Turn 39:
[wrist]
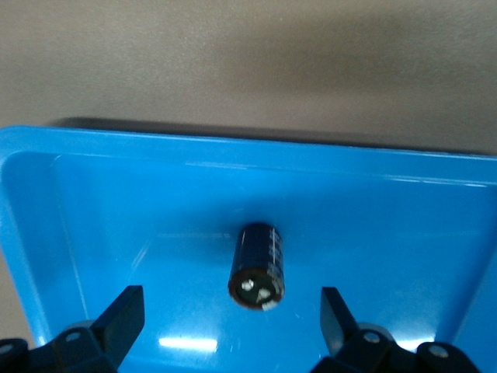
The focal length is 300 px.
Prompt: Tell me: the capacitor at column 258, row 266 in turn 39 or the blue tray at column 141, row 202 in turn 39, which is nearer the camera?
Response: the capacitor

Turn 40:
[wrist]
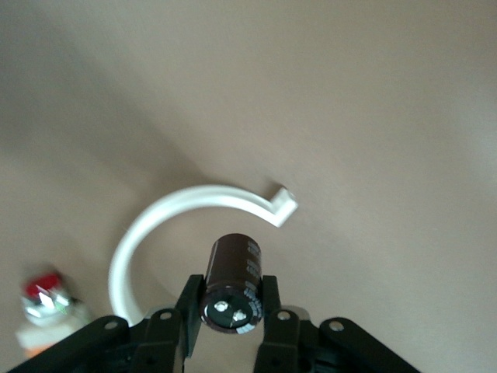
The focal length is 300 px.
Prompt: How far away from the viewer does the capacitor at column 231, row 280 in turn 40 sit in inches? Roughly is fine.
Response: 5 inches

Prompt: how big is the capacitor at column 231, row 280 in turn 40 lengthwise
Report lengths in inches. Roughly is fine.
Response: 2 inches

